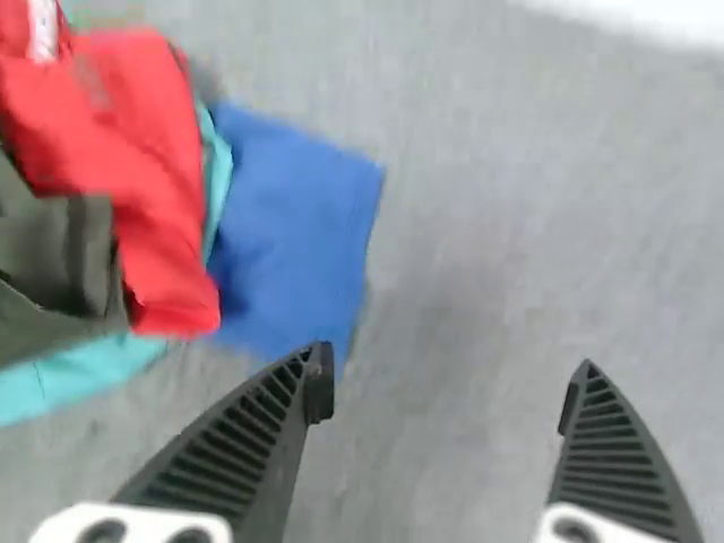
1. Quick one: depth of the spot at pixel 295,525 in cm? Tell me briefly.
Looks like 28.7 cm.
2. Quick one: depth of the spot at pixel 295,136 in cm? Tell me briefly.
Looks like 35.5 cm.
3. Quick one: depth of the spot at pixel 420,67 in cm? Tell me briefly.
Looks like 40.4 cm.
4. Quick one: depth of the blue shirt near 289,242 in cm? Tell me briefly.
Looks like 33.1 cm.
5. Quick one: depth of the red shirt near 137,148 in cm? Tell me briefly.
Looks like 27.6 cm.
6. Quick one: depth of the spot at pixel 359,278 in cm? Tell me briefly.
Looks like 33.6 cm.
